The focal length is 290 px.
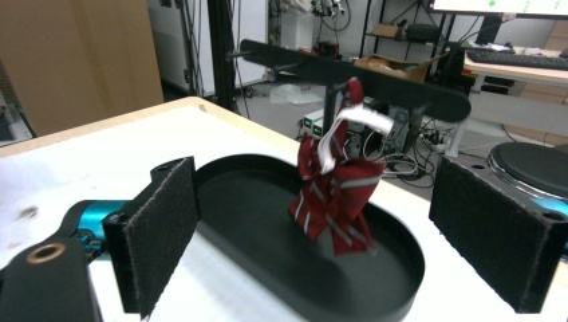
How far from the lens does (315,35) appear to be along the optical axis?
321.6 cm

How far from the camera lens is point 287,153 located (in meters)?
0.50

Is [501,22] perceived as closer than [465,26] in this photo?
Yes

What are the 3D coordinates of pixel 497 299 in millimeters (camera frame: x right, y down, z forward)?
(206, 134, 279)

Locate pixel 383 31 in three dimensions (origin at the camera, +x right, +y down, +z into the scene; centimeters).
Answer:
(94.1, -121.2, 272.4)

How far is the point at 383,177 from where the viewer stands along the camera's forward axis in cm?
156.3

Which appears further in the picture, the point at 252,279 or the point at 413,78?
the point at 413,78

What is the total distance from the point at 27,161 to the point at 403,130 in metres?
1.61

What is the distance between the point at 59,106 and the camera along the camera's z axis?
1614 mm

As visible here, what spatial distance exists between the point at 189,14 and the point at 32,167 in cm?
106.5

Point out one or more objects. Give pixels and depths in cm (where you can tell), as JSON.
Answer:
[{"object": "white strap", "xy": [366, 117], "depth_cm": 22.9}, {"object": "bow tie", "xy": [335, 195]}]

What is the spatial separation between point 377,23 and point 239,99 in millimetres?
1648

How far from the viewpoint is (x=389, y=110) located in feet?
5.39

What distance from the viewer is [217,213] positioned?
1.190 feet

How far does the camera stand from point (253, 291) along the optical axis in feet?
0.92

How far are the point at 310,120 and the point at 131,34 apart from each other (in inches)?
45.87

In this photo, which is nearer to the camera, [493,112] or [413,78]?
[493,112]

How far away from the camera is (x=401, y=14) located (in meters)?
2.78
